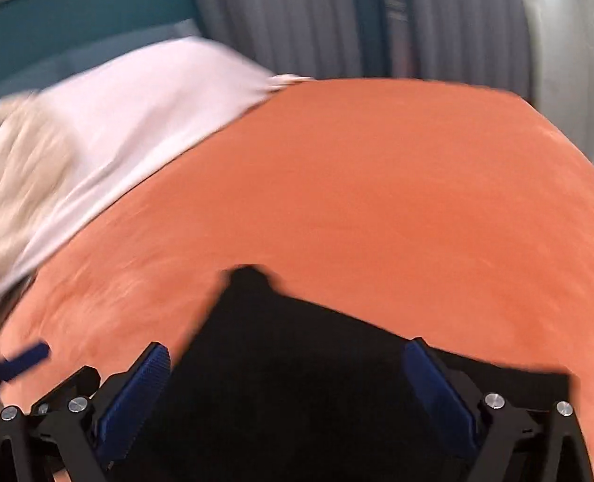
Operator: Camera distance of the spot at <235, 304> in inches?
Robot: 13.8 inches
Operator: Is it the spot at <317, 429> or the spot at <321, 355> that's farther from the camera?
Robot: the spot at <321, 355>
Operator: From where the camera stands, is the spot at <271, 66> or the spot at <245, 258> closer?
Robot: the spot at <245, 258>
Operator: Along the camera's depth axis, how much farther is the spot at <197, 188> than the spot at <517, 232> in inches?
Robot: 10.5 inches
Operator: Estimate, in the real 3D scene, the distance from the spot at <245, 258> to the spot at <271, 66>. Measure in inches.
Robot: 78.6 inches
